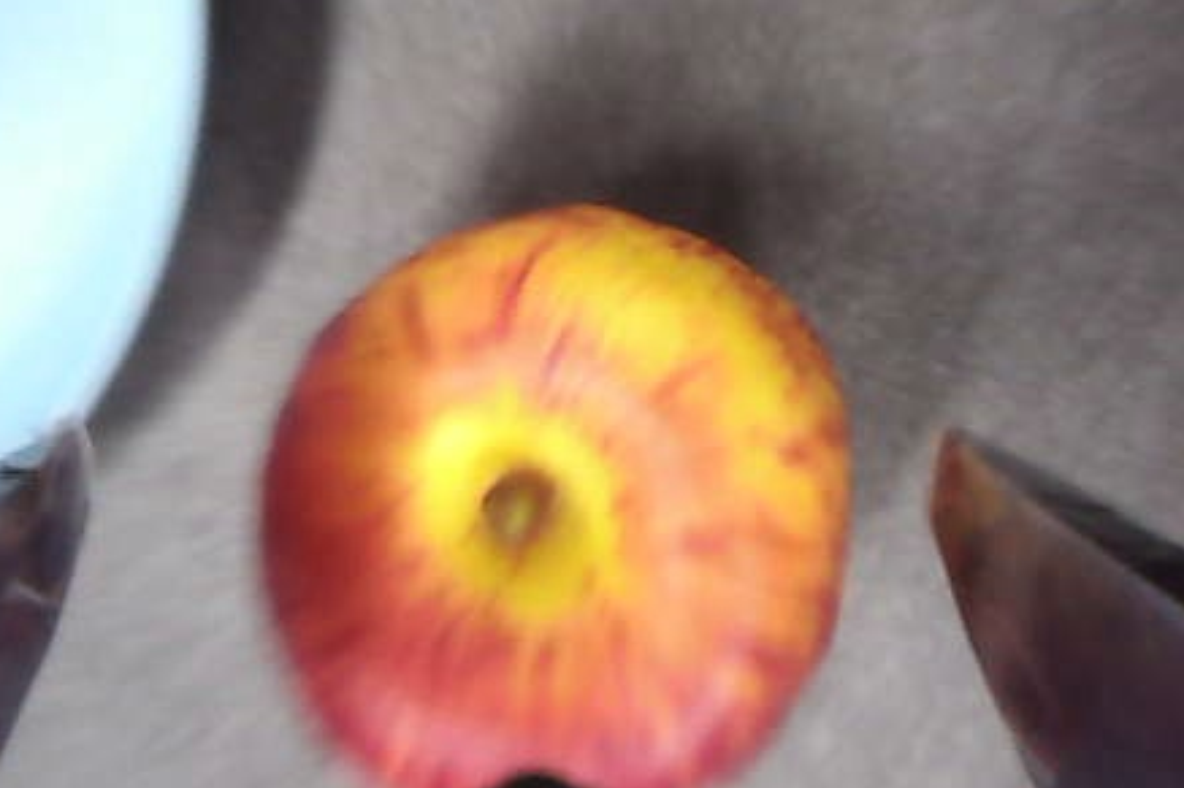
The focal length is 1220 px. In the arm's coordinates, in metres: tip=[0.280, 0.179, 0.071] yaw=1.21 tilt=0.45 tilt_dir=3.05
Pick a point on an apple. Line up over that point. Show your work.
Apple: at (556, 510)
Where the gripper would land: (516, 462)
Gap right in the image ≈ 0.005 m
Gap up in the image ≈ -0.005 m
Image right, in the arm's axes = (cos(yaw), sin(yaw)) = (cos(1.21), sin(1.21)) = (0.353, 0.936)
Image up, in the arm's axes = (-sin(yaw), cos(yaw)) = (-0.936, 0.353)
Move = gap right × image right + gap up × image up = 0.005 × (0.353, 0.936) + (-0.005) × (-0.936, 0.353) = (0.006, 0.003) m
Goal = tip + move = (0.280, 0.179) + (0.006, 0.003) = (0.286, 0.182) m
Distance to move = √(0.006² + 0.003²) = 0.007 m
Lined up to begin with (within 0.02 m)? 0.007 < 0.02, so yes
